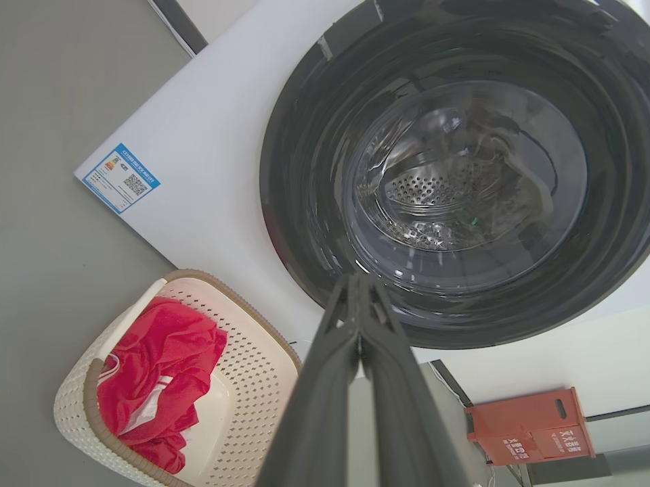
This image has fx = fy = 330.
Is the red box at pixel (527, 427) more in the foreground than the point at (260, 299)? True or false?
False

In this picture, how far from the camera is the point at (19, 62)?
0.508 meters

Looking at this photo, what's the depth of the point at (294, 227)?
0.441 meters

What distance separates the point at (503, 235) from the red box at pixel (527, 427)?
1.358 meters

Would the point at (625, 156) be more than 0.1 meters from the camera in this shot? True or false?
True

